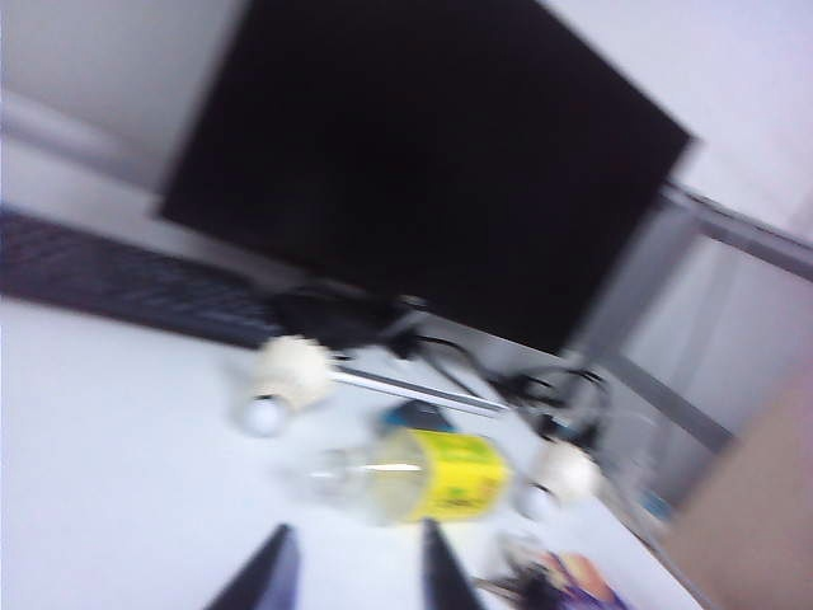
Q1. If I poke the black keyboard at (55, 263) on its left side, will it slide toward the centre of the photo?
A1. yes

Q2. To centre the black keyboard at (55, 263) in the photo, should the black keyboard at (55, 263) be slid right or left, as seen from the camera?
A2. right

